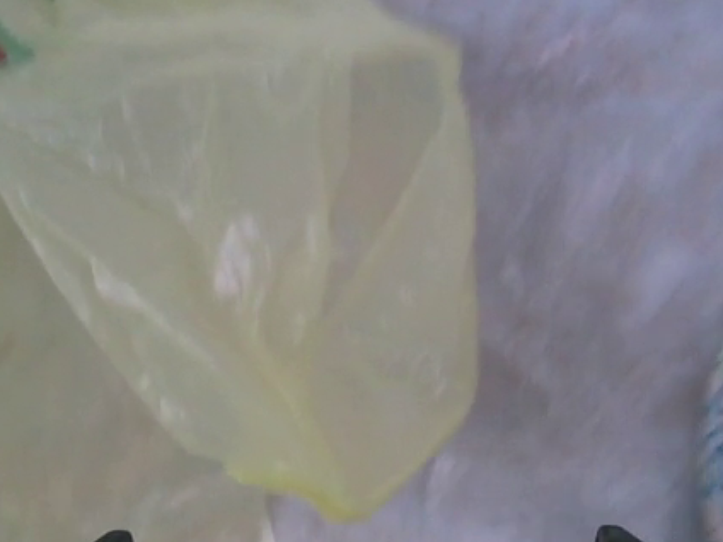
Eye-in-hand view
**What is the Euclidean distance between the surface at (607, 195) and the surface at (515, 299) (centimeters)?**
6.6

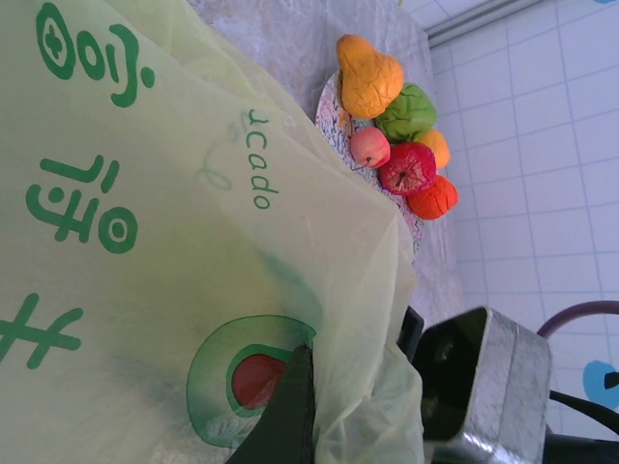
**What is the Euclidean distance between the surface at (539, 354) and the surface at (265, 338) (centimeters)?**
8.5

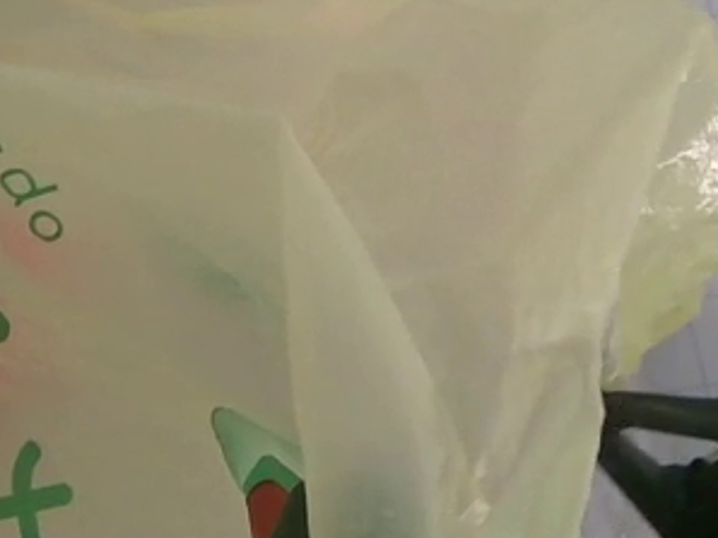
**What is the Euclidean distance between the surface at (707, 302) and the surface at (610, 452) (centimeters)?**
53.5

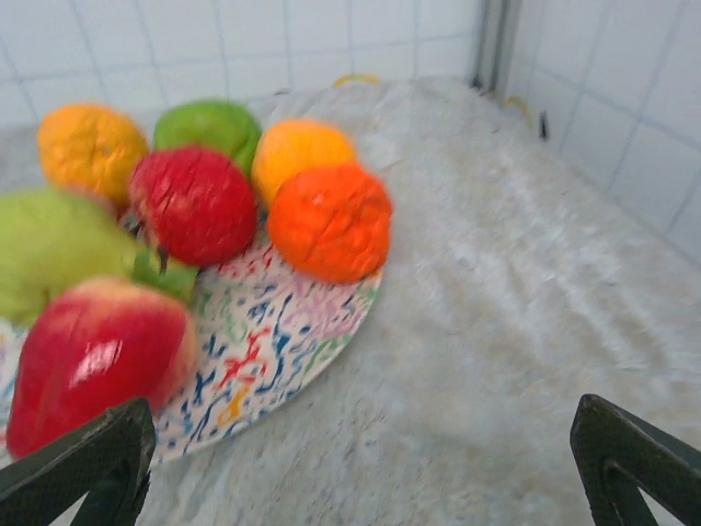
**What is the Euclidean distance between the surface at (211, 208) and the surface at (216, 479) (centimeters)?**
12.0

